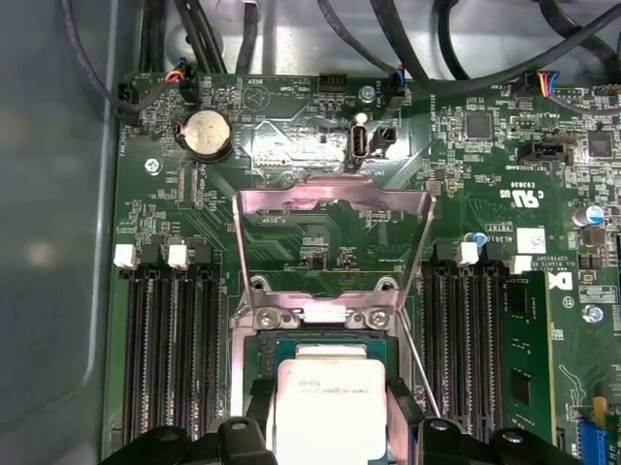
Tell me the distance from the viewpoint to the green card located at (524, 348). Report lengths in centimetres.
14.7 centimetres
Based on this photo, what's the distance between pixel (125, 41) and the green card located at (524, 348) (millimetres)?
218 millimetres
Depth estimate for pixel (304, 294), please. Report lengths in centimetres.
16.2 centimetres
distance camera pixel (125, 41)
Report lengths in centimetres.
17.8 centimetres
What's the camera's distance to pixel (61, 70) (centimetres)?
13.3 centimetres
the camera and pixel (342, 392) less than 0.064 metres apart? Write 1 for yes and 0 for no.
0
